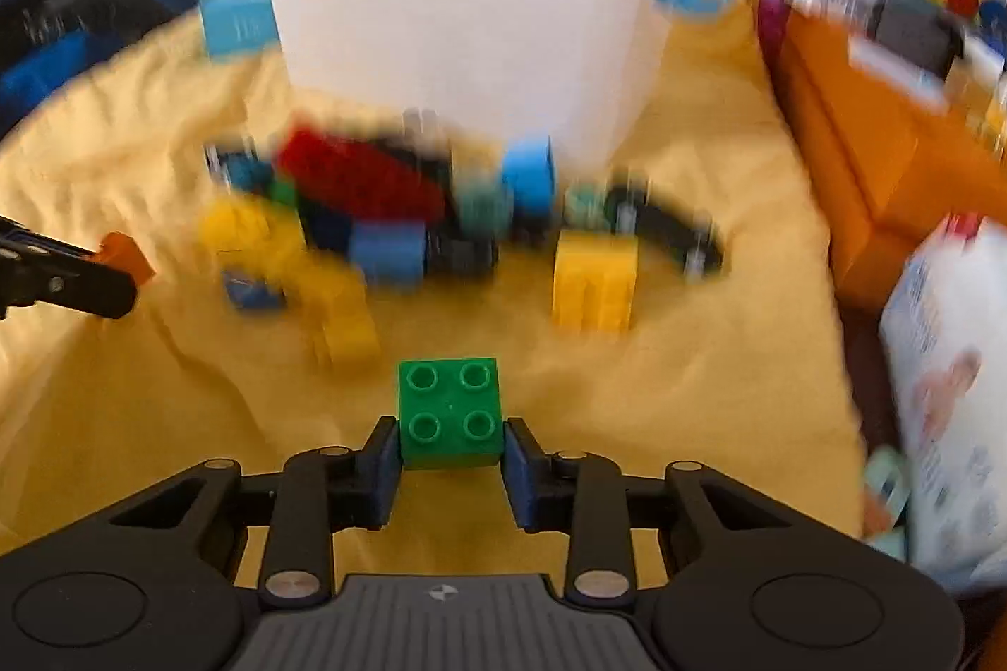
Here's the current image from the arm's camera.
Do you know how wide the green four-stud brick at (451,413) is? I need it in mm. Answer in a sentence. The width of the green four-stud brick at (451,413) is 25 mm.
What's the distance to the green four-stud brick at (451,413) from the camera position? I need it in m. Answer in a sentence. The green four-stud brick at (451,413) lies at roughly 0.13 m from the camera.
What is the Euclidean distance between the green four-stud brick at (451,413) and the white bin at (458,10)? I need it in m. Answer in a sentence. The green four-stud brick at (451,413) and the white bin at (458,10) are 0.21 m apart.
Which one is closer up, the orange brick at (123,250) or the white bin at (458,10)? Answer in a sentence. Between the orange brick at (123,250) and the white bin at (458,10), the one closer to the camera is the orange brick.
